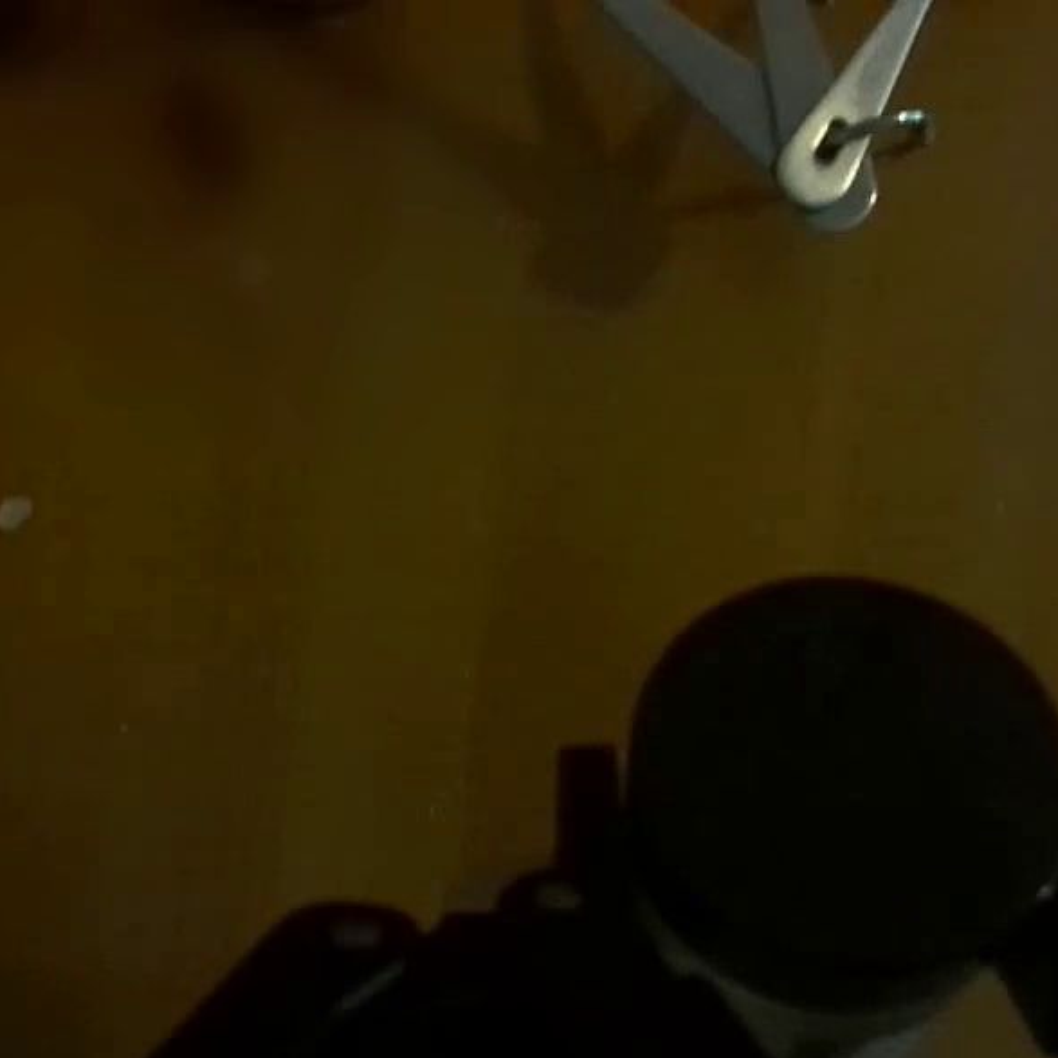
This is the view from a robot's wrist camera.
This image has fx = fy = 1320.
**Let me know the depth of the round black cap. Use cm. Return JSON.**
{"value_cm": 13.2}

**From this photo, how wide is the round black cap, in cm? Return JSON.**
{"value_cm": 4.6}

